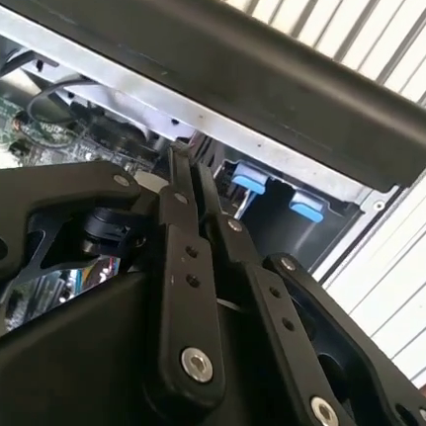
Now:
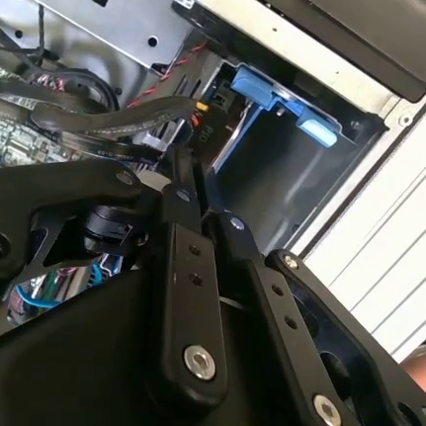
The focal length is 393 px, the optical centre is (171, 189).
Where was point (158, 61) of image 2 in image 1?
[181, 135]
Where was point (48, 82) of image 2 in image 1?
[98, 141]
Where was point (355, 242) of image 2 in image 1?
[387, 259]
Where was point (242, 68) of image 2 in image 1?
[240, 164]
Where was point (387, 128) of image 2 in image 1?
[363, 212]
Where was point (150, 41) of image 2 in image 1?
[173, 120]
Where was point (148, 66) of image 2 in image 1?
[174, 139]
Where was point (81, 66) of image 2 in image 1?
[124, 119]
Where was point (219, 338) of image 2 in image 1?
on the gripper
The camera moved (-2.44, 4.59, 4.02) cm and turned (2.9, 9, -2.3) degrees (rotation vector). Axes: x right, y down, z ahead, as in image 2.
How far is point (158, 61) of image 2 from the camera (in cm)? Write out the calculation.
Match in image 1: (181, 135)
Lens distortion: small
With the camera's turn undone = (181, 135) rotated by (-2.9, -9, 2.3) degrees = (121, 154)
Disparity in y = 154 - 61 = 93 px
Pixels from centre = 154 - 189 = -35 px
Depth = (focal length * move down - pixels from centre * move ahead) / disparity = (393 * 4.59 - (-35) * 4.02) / 93 = (1803.87 - (-140.7)) / 93 = 1944.57 / 93 = 20.9 cm
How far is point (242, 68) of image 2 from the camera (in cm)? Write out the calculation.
Match in image 1: (240, 164)
Lens distortion: small
With the camera's turn undone = (240, 164) rotated by (-2.9, -9, 2.3) degrees = (178, 186)
Disparity in y = 186 - 68 = 118 px
Pixels from centre = 186 - 189 = -3 px
Depth = (focal length * move down - pixels from centre * move ahead) / disparity = (393 * 4.59 - (-3) * 4.02) / 118 = (1803.87 - (-12.06)) / 118 = 1815.93 / 118 = 15.4 cm
